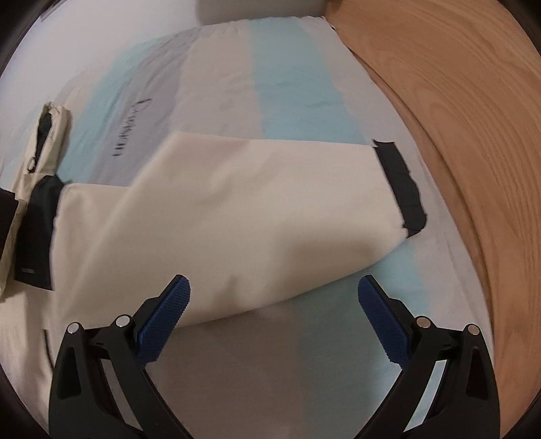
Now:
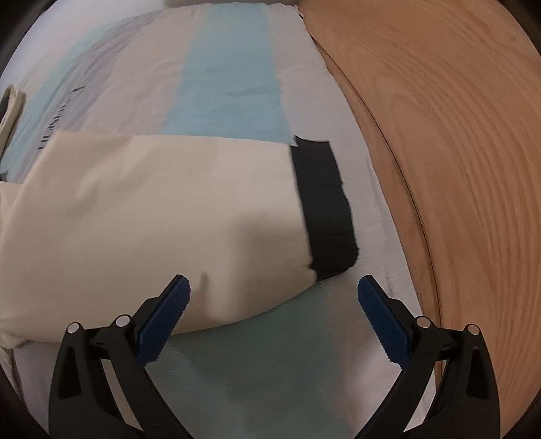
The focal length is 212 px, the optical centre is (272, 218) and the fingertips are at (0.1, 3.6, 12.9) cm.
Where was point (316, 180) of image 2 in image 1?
[394, 170]
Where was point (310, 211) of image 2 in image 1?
[396, 191]
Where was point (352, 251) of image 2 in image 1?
[421, 217]
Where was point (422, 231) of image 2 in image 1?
[464, 203]
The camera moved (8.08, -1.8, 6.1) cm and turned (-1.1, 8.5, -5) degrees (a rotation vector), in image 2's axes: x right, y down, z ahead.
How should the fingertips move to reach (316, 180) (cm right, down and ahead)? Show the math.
Match in image 1: (394, 170)
Lens distortion: too large to triangulate
Depth ≈ 18.6 cm
Right of the camera ≈ 4.0 cm
Down from the camera ≈ -3.4 cm
From the fingertips = (right, down, depth) − fingertips = (4.0, -3.4, 18.6) − (0.1, 3.6, 12.9) = (3.9, -7.0, 5.7) cm
Between the fingers? no
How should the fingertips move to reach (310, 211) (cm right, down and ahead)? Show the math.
Match in image 1: (396, 191)
Lens distortion: too large to triangulate
Depth ≈ 17.2 cm
Right of the camera = (x − centre x) × depth / focal length = (310 − 272) × 17.2 / 212 = 3.1 cm
Down from the camera = (y − centre y) × depth / focal length = (211 − 218) × 17.2 / 212 = -0.6 cm
From the fingertips = (right, down, depth) − fingertips = (3.1, -0.6, 17.2) − (0.1, 3.6, 12.9) = (3.0, -4.2, 4.3) cm
Between the fingers? no
